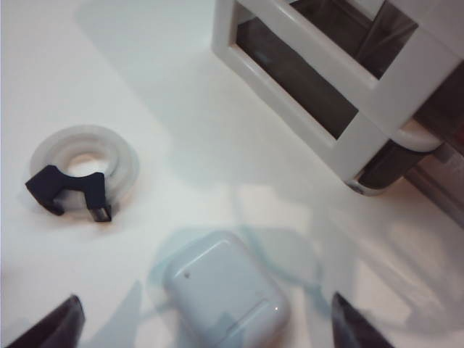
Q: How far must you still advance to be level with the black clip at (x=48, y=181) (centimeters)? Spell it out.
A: seven centimetres
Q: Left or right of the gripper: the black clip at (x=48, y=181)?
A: left
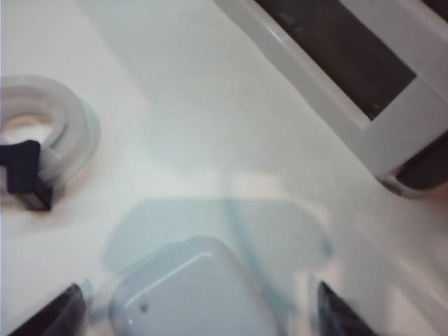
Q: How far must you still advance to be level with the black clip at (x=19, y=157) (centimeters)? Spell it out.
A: three centimetres
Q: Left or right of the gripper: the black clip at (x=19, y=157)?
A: left
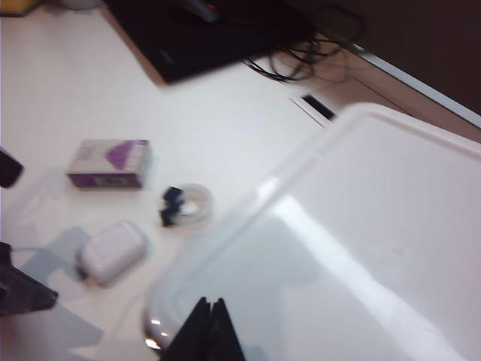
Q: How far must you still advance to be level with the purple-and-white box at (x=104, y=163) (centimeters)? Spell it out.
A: twenty-five centimetres
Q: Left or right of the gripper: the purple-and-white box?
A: left
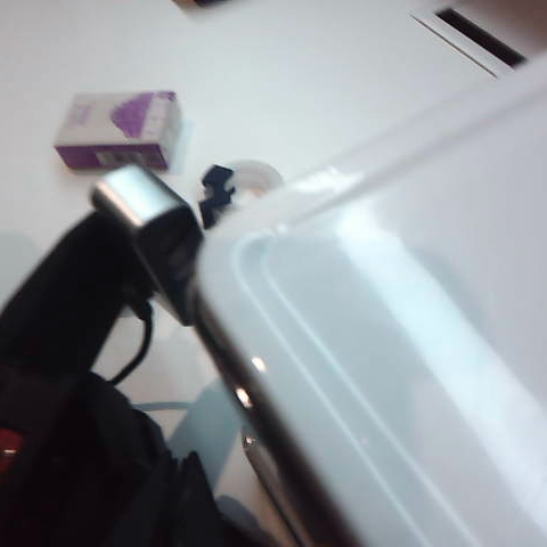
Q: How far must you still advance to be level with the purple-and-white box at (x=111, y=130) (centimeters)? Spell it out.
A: twenty-eight centimetres
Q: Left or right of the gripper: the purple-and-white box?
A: left
